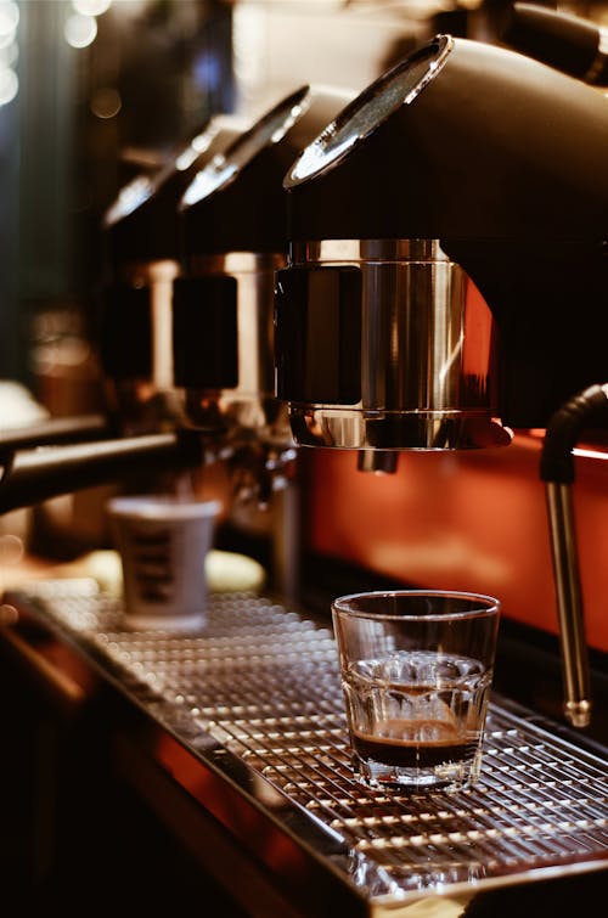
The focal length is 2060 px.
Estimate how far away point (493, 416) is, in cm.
99.5
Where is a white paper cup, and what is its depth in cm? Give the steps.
Position in the image: (163, 558)
Edge pixels: (158, 495), (169, 629)
Size in the image = √((169 − 158)² + (629 − 495)²) = 134 px
Physical size ≈ 9.1 cm
Distance from the camera = focal length × physical size ÷ size in the image = 2060 × 9.1 ÷ 134 = 139.9 cm
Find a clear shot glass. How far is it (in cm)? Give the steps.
Position in the image: (417, 685)
Edge pixels: (415, 590), (420, 789)
Size in the image = √((420 − 415)² + (789 − 590)²) = 199 px
Physical size ≈ 9.8 cm
Distance from the camera = focal length × physical size ÷ size in the image = 2060 × 9.8 ÷ 199 = 101.4 cm
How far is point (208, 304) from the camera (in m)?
1.175
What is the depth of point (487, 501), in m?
1.262
